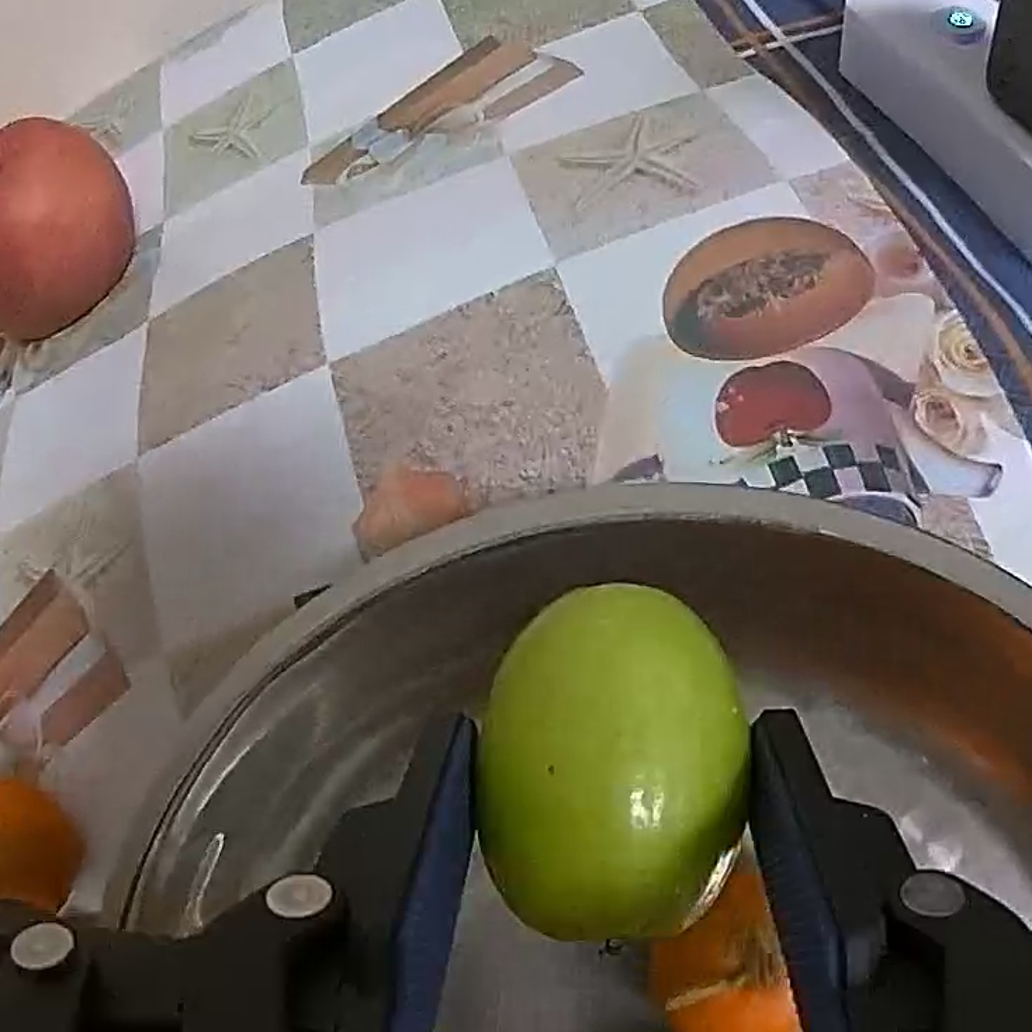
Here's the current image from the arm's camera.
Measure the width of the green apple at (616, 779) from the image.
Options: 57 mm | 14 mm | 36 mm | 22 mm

36 mm

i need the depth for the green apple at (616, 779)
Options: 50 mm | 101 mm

101 mm

